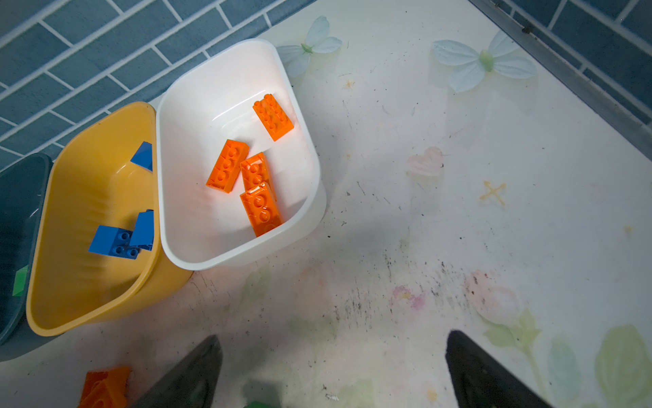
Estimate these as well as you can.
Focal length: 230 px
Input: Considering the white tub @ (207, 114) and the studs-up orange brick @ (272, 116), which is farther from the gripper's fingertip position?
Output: The white tub.
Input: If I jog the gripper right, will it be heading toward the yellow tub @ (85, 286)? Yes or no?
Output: No.
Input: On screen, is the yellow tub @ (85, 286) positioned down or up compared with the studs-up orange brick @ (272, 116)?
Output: Down.
